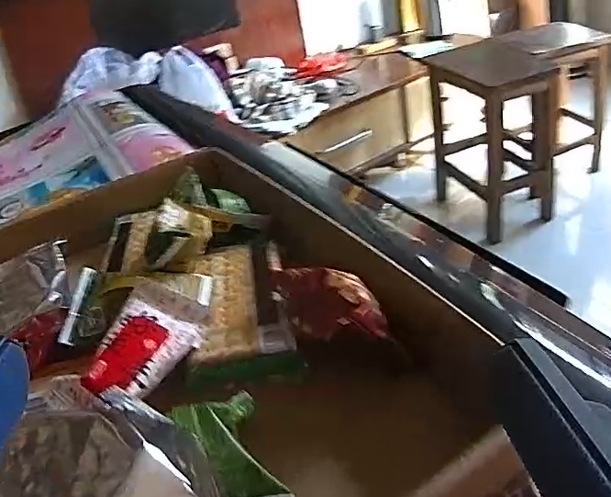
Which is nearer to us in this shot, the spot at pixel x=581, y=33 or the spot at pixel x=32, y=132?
spot at pixel x=32, y=132
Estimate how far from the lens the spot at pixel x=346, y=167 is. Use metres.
1.88
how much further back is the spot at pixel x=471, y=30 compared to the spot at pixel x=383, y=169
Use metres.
0.35
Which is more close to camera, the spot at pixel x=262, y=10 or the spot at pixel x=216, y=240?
spot at pixel x=216, y=240
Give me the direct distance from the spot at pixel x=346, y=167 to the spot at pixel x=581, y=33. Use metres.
0.94
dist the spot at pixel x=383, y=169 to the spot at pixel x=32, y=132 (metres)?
1.56
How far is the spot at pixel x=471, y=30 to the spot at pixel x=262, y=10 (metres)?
1.05
